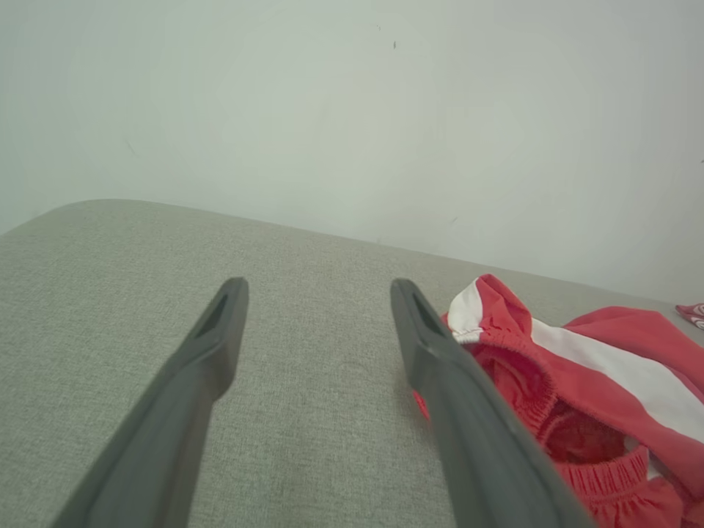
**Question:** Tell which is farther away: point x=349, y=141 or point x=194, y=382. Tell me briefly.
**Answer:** Of the two, point x=349, y=141 and point x=194, y=382, the farther is point x=349, y=141.

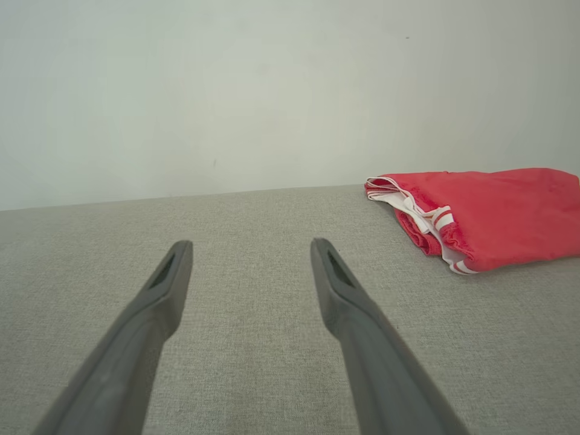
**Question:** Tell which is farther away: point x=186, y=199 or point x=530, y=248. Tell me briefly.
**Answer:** Of the two, point x=186, y=199 and point x=530, y=248, the farther is point x=186, y=199.

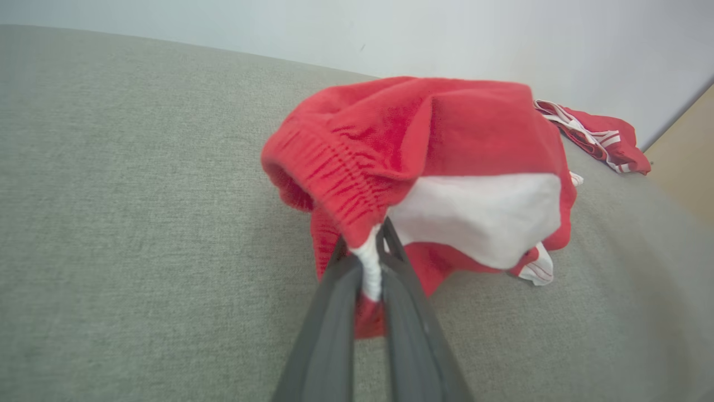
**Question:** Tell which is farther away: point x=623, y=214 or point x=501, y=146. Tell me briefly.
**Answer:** Of the two, point x=623, y=214 and point x=501, y=146, the farther is point x=623, y=214.

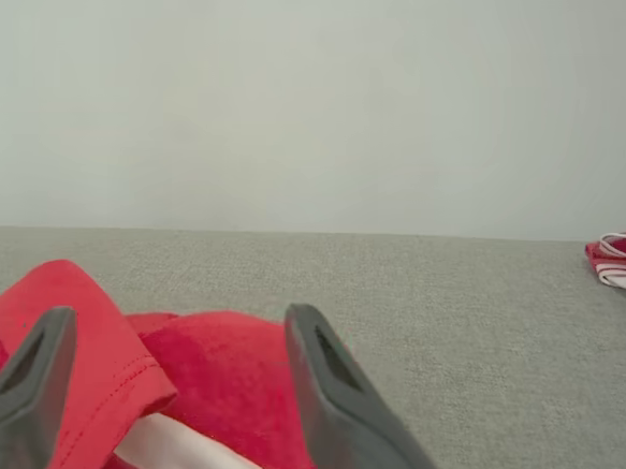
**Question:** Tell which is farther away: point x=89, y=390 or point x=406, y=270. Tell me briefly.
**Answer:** Of the two, point x=89, y=390 and point x=406, y=270, the farther is point x=406, y=270.

